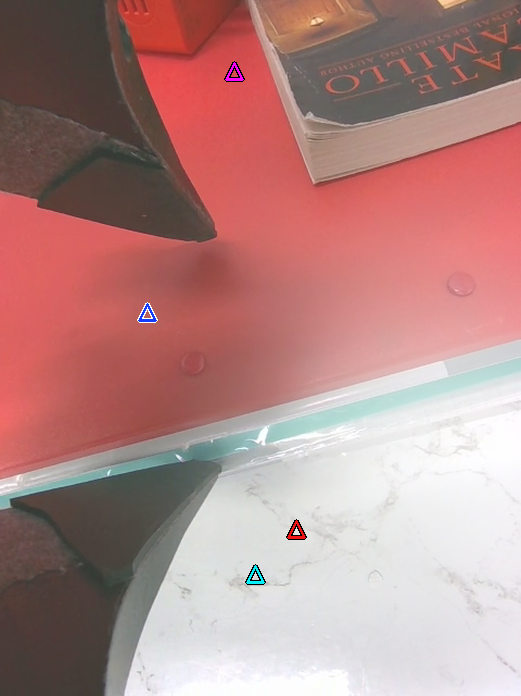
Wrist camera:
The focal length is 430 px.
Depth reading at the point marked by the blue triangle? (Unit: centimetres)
I'd estimate 16 centimetres.

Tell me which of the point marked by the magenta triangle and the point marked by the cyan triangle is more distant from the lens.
My answer is the point marked by the magenta triangle.

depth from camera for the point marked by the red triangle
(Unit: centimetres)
It's 15 centimetres away.

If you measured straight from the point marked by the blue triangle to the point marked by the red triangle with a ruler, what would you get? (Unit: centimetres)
Best guess: 10 centimetres.

